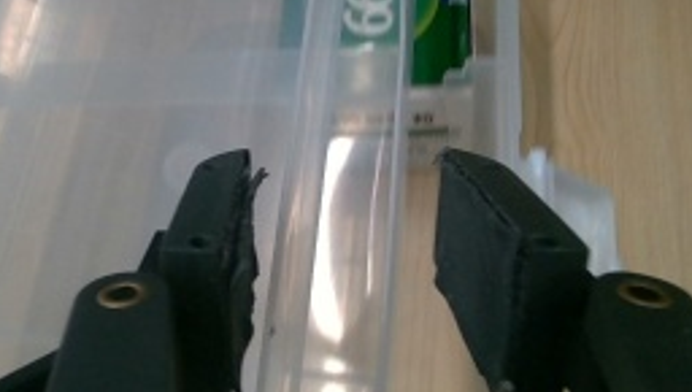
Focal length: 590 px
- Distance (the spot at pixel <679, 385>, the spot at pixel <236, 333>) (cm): 5.4
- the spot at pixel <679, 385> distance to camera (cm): 5.8
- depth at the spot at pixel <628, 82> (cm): 28.2
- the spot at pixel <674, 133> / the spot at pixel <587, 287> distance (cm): 22.9
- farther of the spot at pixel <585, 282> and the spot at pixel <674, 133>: spot at pixel <674, 133>
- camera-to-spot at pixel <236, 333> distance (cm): 8.5
